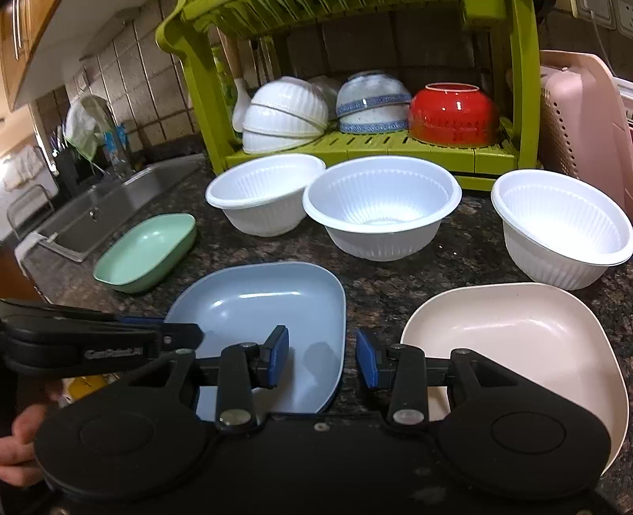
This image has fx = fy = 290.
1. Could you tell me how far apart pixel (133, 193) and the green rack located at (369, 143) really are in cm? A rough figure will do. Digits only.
83
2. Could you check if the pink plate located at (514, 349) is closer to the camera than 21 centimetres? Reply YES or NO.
YES
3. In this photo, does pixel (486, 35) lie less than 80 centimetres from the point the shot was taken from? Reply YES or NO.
YES
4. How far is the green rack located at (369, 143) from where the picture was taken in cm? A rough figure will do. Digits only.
35
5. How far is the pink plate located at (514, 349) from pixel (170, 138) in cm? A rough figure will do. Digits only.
103
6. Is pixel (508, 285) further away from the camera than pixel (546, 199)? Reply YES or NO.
NO
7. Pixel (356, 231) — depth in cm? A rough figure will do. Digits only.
19
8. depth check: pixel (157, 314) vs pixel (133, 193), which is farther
pixel (133, 193)
